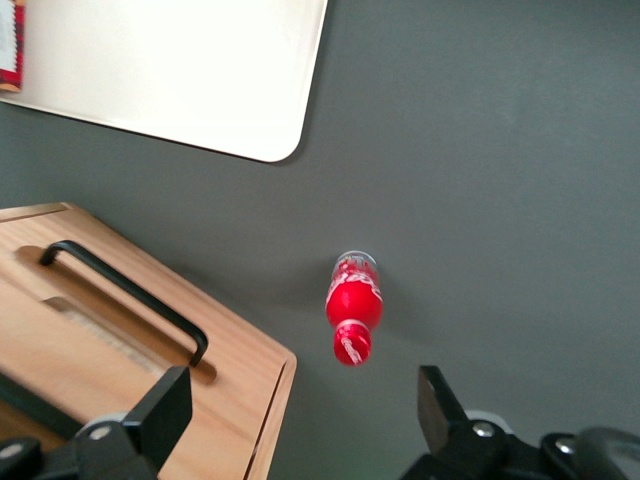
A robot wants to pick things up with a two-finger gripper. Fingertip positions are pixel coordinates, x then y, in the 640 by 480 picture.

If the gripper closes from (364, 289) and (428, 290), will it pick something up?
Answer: No

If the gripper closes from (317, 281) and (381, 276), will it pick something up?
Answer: No

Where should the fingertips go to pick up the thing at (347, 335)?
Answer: [[320, 323], [382, 321]]

